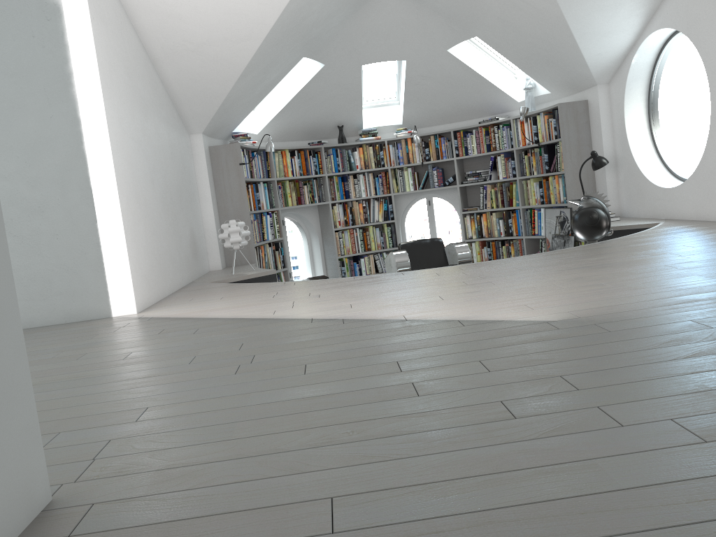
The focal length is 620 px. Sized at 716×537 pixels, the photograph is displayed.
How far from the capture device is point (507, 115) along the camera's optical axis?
8.40 metres

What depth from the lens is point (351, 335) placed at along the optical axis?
2.63 m

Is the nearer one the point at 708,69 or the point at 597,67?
the point at 708,69

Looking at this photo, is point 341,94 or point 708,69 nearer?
point 708,69

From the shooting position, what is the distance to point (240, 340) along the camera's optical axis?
2.82 metres

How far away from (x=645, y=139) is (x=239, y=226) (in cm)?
432

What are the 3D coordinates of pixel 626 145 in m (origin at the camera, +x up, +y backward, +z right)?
(1.11, -6.59, 2.86)

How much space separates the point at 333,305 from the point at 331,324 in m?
0.53

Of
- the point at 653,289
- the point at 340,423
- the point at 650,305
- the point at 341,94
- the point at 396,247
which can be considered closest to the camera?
the point at 340,423

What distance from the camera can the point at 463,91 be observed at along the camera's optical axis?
821cm

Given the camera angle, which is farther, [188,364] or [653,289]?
[653,289]

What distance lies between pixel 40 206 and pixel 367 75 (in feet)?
61.1

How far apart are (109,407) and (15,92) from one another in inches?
113

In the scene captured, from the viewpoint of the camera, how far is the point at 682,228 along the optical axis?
16.5 feet

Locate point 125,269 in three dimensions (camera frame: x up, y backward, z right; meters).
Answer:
(-0.13, -4.11, -1.54)

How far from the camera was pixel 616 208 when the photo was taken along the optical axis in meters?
6.92

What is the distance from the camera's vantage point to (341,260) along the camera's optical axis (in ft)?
28.7

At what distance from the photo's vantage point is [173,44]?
524cm

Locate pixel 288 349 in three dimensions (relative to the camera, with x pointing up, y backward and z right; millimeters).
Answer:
(-406, -2513, -282)

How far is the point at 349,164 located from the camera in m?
8.80

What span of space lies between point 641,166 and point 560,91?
1.54 meters

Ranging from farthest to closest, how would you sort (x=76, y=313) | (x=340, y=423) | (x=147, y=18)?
1. (x=147, y=18)
2. (x=76, y=313)
3. (x=340, y=423)

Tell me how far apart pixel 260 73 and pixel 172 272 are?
7.54 ft
